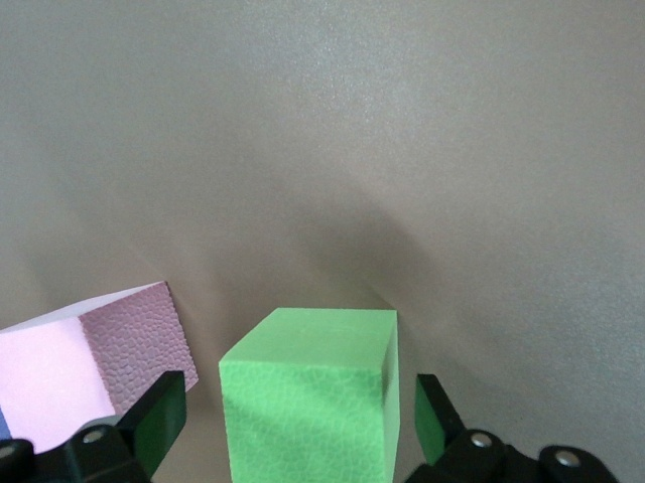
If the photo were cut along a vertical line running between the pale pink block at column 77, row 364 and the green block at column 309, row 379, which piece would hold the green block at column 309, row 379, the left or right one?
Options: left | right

right

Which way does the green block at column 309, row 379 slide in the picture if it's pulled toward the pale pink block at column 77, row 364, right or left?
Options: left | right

left

